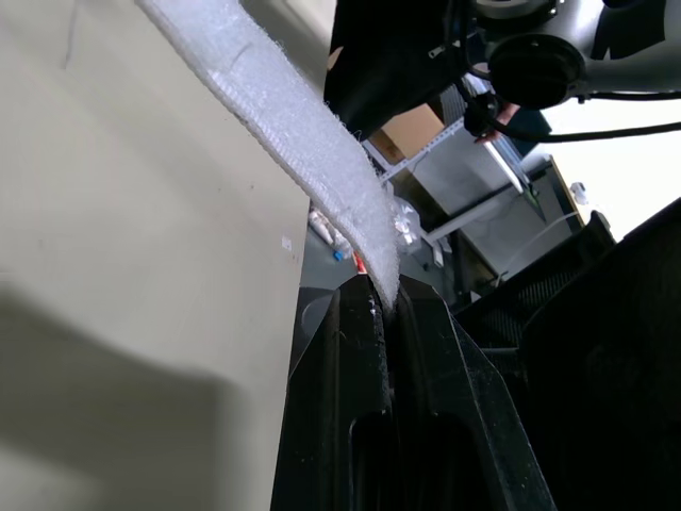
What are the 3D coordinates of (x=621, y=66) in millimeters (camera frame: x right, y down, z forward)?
(166, -113, 247)

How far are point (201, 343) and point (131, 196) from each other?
0.041 metres

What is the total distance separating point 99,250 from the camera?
90mm

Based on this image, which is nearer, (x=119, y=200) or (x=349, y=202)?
(x=349, y=202)

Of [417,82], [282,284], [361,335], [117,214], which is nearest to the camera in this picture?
[361,335]

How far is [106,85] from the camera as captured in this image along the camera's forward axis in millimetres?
115

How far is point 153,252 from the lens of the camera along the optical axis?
10.0 centimetres

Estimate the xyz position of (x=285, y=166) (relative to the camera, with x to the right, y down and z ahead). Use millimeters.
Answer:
(-9, -14, 63)

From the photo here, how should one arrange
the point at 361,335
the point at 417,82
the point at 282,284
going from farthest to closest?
the point at 417,82, the point at 282,284, the point at 361,335

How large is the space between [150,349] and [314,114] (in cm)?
6.0

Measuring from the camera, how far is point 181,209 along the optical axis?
0.373 ft

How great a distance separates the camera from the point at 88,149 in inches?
3.95

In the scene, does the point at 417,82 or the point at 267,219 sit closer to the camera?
the point at 267,219

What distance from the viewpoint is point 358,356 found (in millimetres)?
64

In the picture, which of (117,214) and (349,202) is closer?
(349,202)

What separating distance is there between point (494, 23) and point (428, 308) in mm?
244

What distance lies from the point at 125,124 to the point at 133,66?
0.084ft

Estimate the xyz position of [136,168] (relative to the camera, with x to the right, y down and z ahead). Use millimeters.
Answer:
(-54, -23, 109)

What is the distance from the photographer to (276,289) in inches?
5.05

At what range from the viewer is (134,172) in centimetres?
10.8

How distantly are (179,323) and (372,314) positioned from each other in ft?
0.161

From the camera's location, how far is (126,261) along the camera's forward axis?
9.3 centimetres

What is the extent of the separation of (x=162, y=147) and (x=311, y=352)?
82 mm
